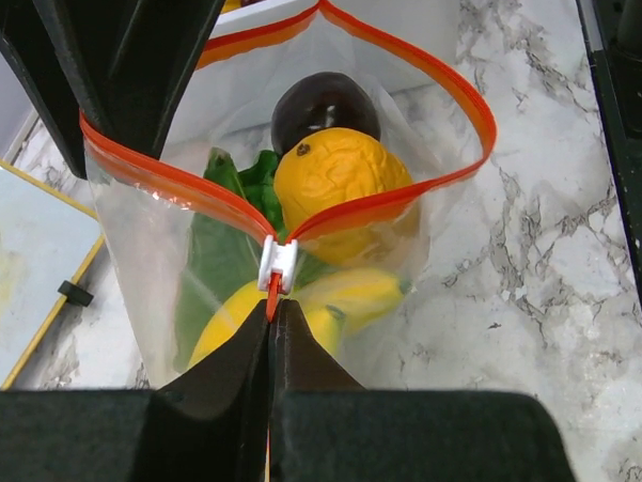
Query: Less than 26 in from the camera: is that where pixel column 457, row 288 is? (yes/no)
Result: yes
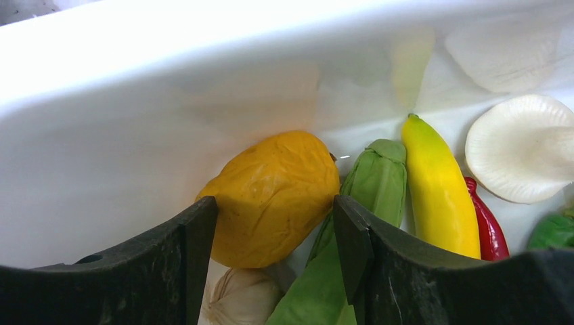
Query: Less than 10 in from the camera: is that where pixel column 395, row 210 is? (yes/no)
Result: yes
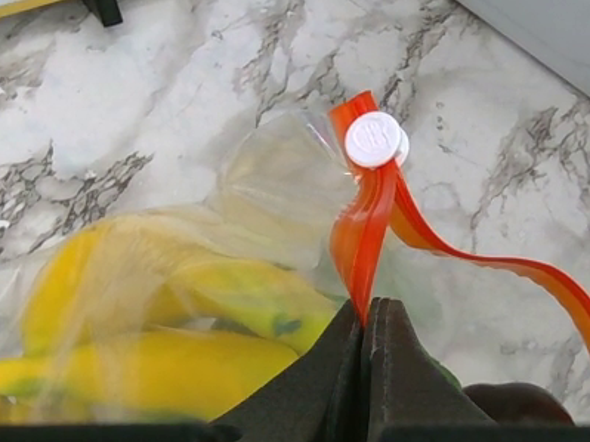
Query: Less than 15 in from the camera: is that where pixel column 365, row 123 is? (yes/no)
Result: yes
